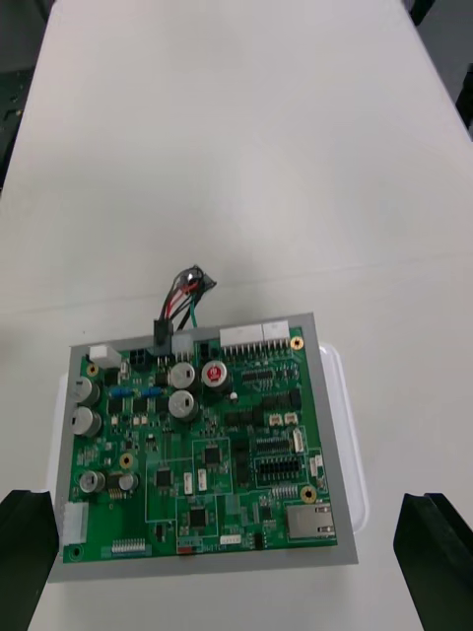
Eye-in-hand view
Camera-to-pixel (31, 464) range?
Options: 42.0 centimeters | 23.2 centimeters
42.0 centimeters
Does the board seen at (197, 444) fall at a range of less than 10 centimeters from the camera?
Options: No | Yes
No
How far away from the viewer does pixel (97, 353) sit?
Options: 12.8 centimeters | 27.4 centimeters | 40.1 centimeters | 18.7 centimeters
27.4 centimeters
Please determine how far apart the board seen at (197, 444) and pixel (104, 196) are.
Options: 82.2 centimeters | 46.2 centimeters
46.2 centimeters
